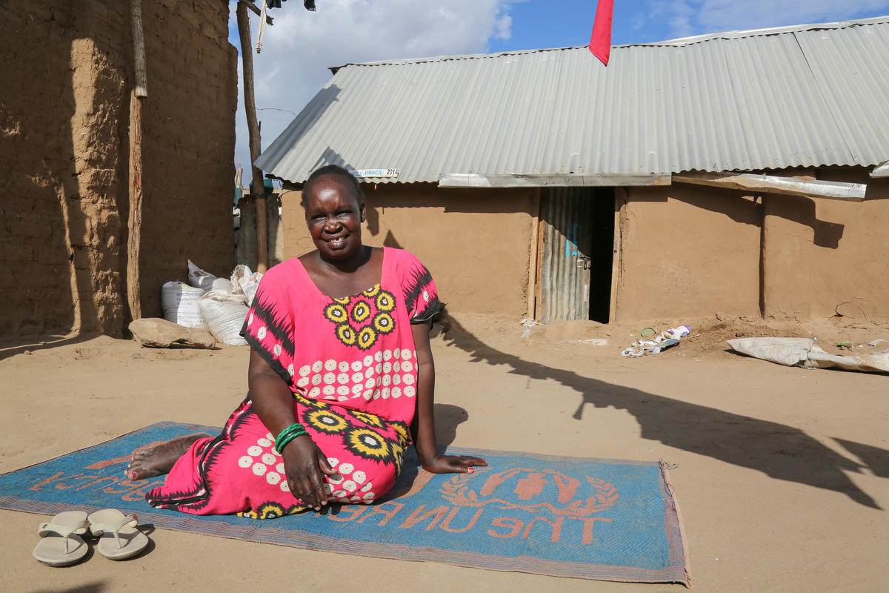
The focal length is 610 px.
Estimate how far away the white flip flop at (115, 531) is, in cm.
204.9
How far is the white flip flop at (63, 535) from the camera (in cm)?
200.8
